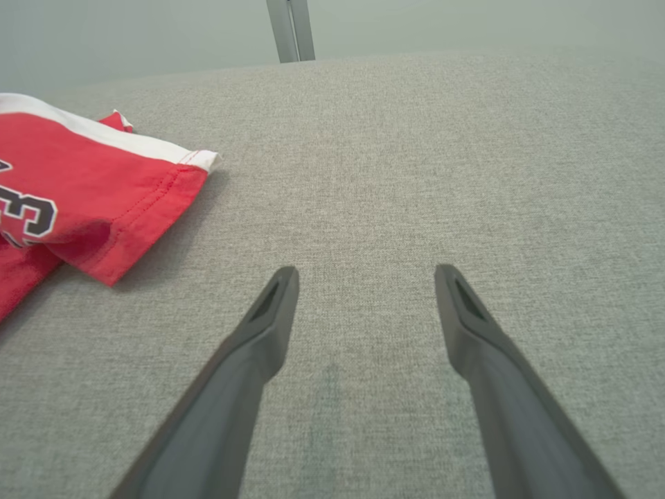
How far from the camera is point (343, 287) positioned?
0.514 feet

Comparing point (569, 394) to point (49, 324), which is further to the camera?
point (49, 324)

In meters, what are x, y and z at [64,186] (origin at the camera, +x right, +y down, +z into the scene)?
(-0.135, -0.032, 0.175)

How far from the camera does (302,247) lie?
0.568 feet

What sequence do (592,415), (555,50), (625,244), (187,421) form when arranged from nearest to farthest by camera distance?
(187,421), (592,415), (625,244), (555,50)

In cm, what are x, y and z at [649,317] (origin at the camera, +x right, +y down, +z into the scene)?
(13.5, 2.9, 13.3)

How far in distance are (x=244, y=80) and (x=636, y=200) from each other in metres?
0.317

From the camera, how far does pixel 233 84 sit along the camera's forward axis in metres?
0.318

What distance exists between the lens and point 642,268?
0.483 ft

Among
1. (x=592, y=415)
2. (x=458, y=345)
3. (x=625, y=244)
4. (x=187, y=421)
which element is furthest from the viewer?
(x=625, y=244)

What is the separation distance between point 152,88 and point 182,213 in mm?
226

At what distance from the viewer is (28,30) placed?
1.897 feet

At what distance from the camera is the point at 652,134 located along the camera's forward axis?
0.699ft

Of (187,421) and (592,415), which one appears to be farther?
(592,415)

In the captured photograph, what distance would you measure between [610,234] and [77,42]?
0.812 metres

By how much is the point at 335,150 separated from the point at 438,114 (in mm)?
86

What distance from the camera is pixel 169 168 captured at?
19.5 centimetres

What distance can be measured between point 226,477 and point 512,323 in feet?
0.398

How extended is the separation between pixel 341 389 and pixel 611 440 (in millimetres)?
97

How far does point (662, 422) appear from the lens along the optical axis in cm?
11.1

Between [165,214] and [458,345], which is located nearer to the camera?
[458,345]

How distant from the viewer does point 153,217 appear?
0.174m

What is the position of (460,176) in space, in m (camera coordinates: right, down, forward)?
(0.076, -0.043, 0.196)
